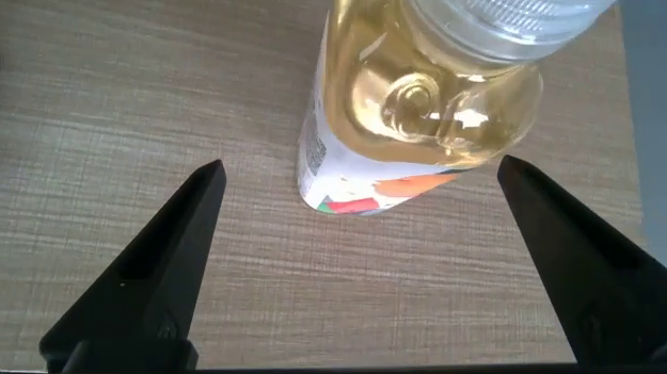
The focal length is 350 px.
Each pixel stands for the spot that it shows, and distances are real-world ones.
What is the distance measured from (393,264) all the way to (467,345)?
6.7 centimetres

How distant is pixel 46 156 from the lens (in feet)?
0.639

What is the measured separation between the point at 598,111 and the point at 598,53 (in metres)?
0.051

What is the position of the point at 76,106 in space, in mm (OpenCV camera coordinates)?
(-151, -48, 202)

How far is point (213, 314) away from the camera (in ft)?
0.634

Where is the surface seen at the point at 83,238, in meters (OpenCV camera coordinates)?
(-0.138, 0.028, 0.190)

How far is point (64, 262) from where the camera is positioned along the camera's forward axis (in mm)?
187

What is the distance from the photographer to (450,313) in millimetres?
215

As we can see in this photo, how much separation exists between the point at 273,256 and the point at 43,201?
0.131 m

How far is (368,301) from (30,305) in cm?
18.2

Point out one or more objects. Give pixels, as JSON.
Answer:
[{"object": "bottle", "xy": [421, 103]}]

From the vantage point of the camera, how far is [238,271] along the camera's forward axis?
200mm

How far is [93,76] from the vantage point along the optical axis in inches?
8.14

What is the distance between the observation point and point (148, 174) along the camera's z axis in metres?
0.202

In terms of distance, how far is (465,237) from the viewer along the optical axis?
22.7 cm
